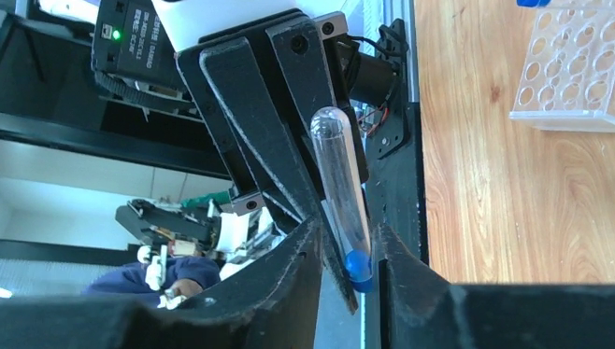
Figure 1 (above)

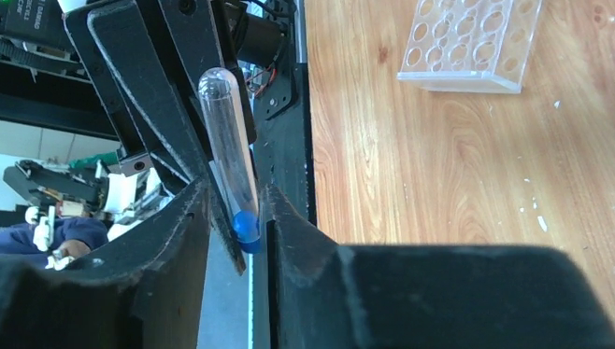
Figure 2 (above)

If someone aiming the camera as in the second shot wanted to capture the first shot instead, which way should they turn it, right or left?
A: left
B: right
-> A
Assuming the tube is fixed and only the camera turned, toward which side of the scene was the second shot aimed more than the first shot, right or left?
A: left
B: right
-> B
